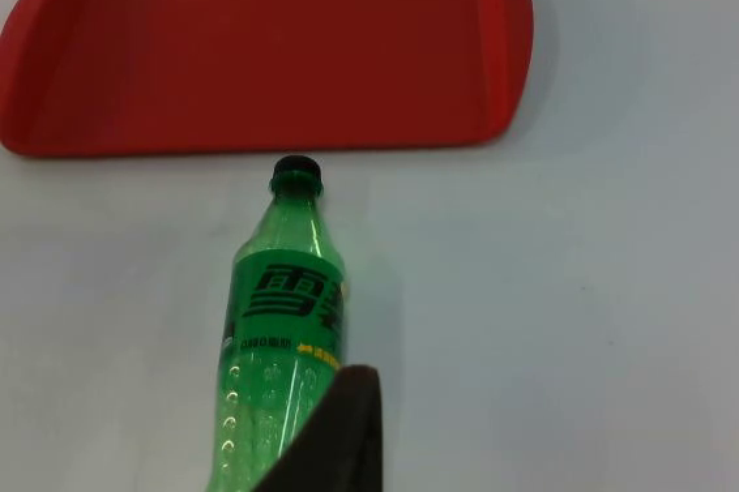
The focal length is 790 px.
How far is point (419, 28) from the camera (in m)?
0.62
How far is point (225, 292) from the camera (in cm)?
46.6
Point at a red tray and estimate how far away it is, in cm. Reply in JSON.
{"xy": [317, 35], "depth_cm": 61.5}
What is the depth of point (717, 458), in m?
0.39
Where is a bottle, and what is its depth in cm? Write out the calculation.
Position in the image: (282, 338)
Edges: (226, 320), (340, 334)
Size in the image = sqrt((340 - 226)^2 + (334 - 320)^2) = 115 px
True size ≈ 5.7 cm
Depth = focal length * true size / size in the image = 790 * 5.7 / 115 = 39.2 cm
